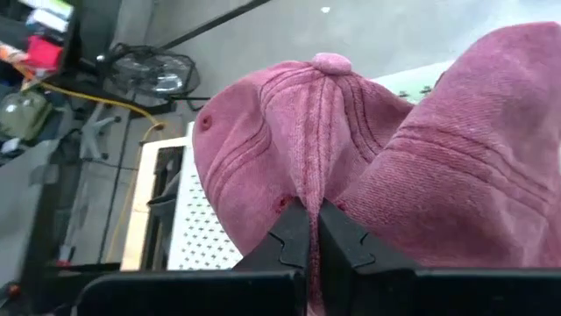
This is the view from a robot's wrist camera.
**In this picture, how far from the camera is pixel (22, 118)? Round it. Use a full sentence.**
Along the camera's viewing axis, pixel (22, 118) is 238 cm out.

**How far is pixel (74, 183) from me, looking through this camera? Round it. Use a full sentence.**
Relative to the camera, pixel (74, 183) sits at a depth of 306 cm.

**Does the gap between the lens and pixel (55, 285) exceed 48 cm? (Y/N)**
Y

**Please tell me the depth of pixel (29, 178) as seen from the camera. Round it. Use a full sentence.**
Along the camera's viewing axis, pixel (29, 178) is 75 cm out.

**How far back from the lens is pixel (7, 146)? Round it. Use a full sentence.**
The distance from the camera to pixel (7, 146) is 246 cm.

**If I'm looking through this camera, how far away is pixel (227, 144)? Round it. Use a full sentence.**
The camera is separated from pixel (227, 144) by 13 cm.

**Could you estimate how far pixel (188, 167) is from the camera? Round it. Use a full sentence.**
Measured from the camera, pixel (188, 167) is 32 cm away.

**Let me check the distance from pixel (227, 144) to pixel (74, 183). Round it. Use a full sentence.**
The distance of pixel (227, 144) from pixel (74, 183) is about 372 cm.

